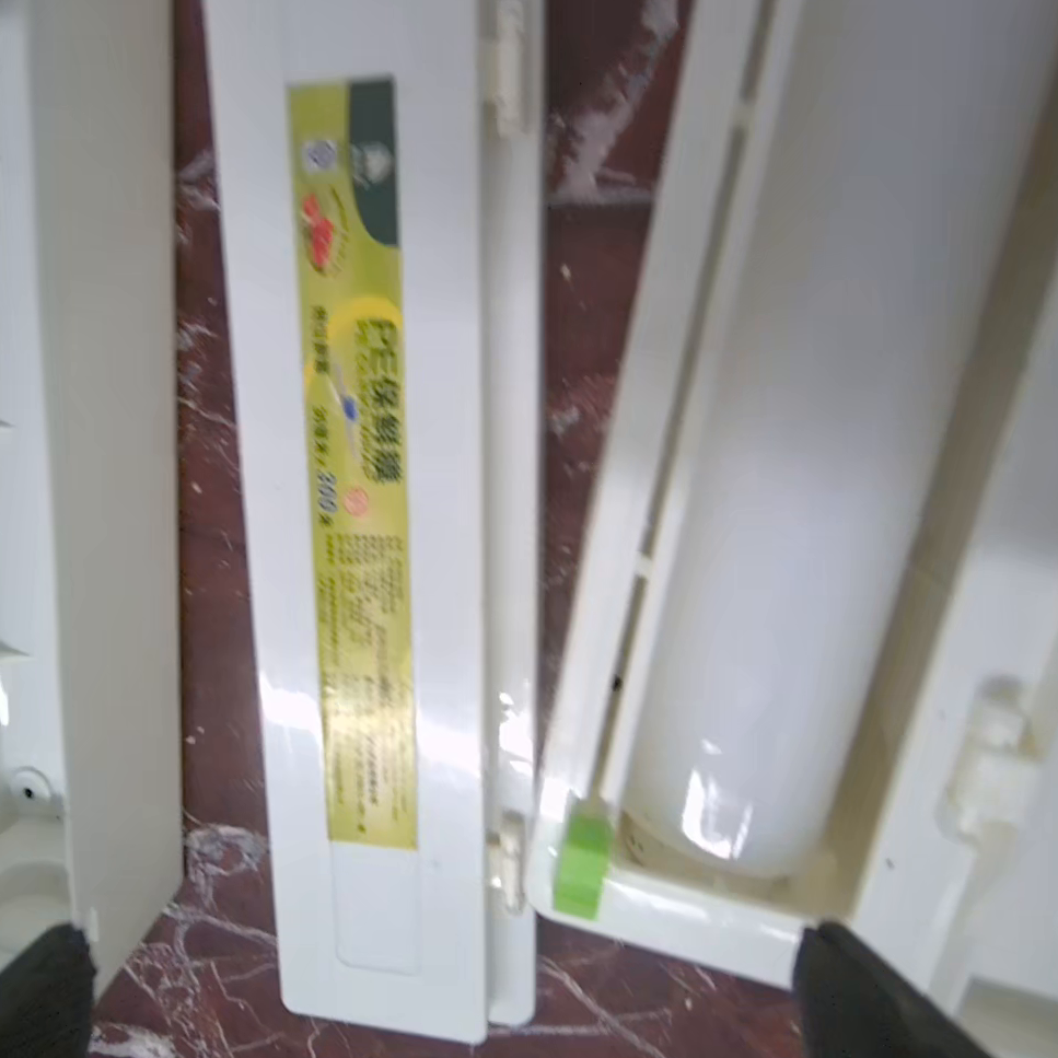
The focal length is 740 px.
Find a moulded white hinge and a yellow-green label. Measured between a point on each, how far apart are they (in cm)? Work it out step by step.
Moulded white hinge: pixel (504, 51), depth ≈ 18.9 cm
Yellow-green label: pixel (344, 129), depth ≈ 19.5 cm
Gap across the image ≈ 4.5 cm
Depth gap = 19.5 - 18.9 = 0.6 cm
Straight-line distance = sqrt(gap across the image^2 + depth gap^2) = sqrt(4.5^2 + 0.6^2) = 4.5 cm
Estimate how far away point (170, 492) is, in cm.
26.0
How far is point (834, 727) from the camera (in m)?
0.175
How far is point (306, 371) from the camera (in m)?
0.212
